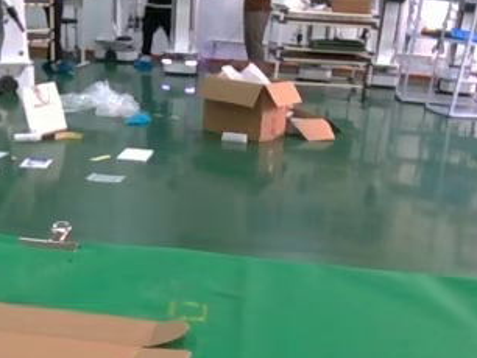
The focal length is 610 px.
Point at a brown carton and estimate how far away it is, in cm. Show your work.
Location: (245, 108)
Opposite edges: (204, 106), (286, 113)
Size in the image = √((286 - 204)² + (113 - 106)²) = 82 px
Actual size ≈ 57.6 cm
Distance from the camera = focal length · actual size / size in the image = 610 · 57.6 / 82 = 428.5 cm
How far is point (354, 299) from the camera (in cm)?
67.0
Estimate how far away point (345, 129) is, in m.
4.53
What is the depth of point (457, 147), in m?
4.28
